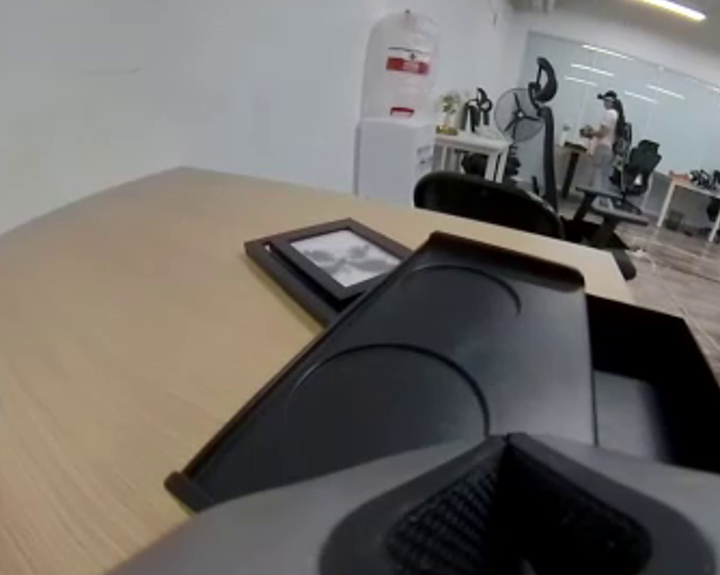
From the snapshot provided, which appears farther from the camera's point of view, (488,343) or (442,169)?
(442,169)

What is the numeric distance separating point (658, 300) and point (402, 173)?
193.4 cm

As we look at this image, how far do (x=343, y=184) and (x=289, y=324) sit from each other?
133.4 cm

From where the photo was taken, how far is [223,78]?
828mm

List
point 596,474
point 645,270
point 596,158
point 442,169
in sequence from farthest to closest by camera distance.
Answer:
point 596,158 → point 442,169 → point 645,270 → point 596,474

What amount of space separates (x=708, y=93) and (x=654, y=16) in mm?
1410

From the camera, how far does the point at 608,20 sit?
279.1 centimetres

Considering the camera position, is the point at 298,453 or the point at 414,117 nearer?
the point at 298,453

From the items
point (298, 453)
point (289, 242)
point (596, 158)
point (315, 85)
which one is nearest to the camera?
point (298, 453)

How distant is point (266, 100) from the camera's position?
3.248 ft

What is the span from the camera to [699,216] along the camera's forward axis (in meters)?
2.826

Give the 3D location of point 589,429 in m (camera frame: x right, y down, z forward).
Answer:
(0.093, 0.065, 0.108)

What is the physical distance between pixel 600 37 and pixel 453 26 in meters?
3.158

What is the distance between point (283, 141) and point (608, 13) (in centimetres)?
509.7

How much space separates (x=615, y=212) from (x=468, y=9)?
2388mm

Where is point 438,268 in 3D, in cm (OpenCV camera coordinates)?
(5.6, -1.4, 23.4)

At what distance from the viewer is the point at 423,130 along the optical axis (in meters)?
1.431

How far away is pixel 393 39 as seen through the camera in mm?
1236

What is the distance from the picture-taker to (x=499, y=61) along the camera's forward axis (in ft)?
11.700

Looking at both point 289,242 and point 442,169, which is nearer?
point 289,242

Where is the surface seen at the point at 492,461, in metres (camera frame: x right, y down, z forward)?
(0.036, 0.054, 0.085)

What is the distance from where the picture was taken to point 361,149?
1.512m

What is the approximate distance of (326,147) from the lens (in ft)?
4.390
